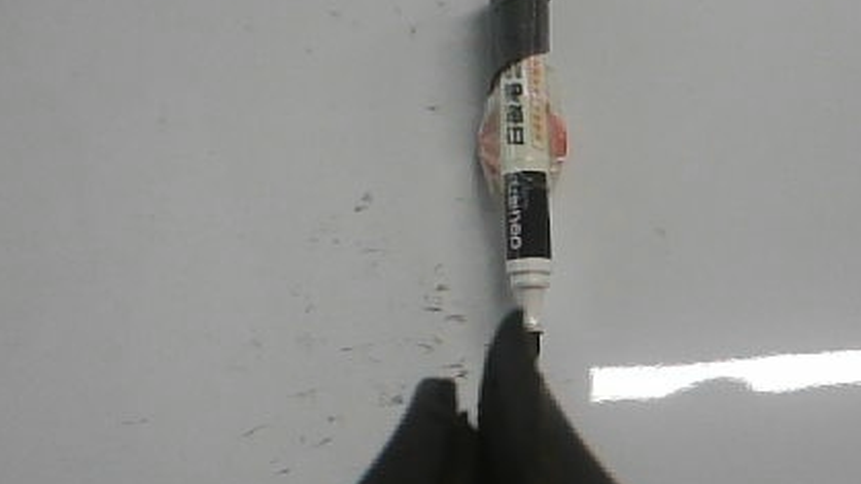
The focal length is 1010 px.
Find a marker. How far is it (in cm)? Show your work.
Pixel: (522, 165)
Opposite edges: (480, 138), (553, 140)
Apparent size = √((553 - 480)² + (140 - 138)²) = 73 px
Physical size ≈ 2.5 cm
Distance from the camera = focal length · physical size / apparent size = 1010 · 2.5 / 73 = 34.6 cm
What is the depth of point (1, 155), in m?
0.35
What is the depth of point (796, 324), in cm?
33.3
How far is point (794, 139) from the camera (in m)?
0.35
